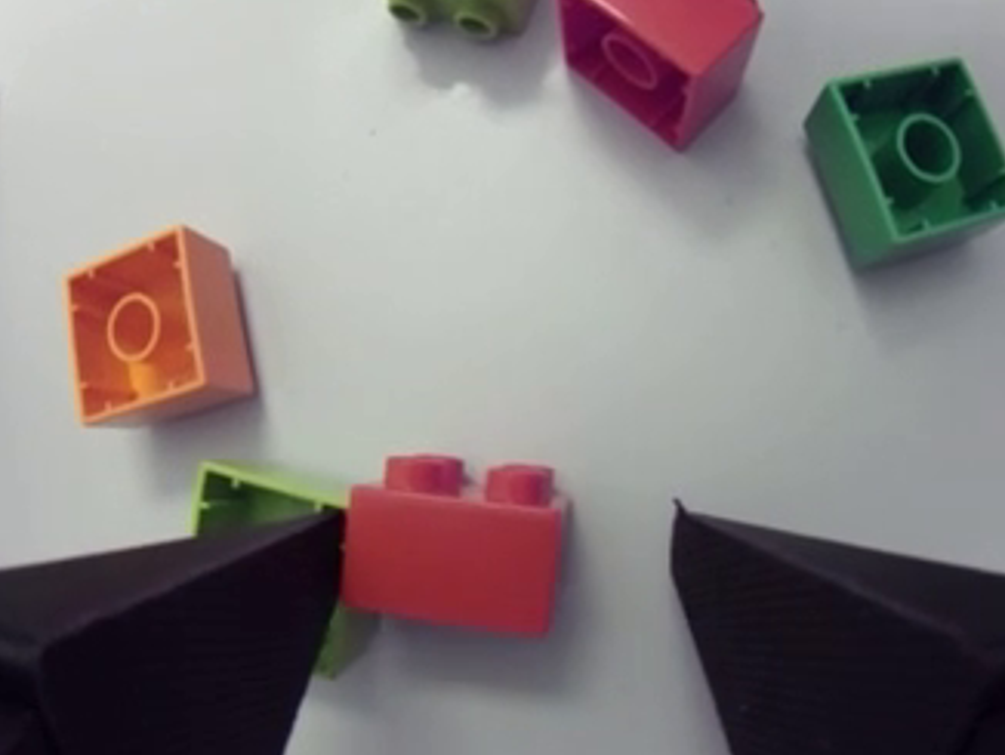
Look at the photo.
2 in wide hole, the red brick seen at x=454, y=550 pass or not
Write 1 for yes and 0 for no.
1

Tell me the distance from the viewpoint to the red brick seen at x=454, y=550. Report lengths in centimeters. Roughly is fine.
about 10 cm

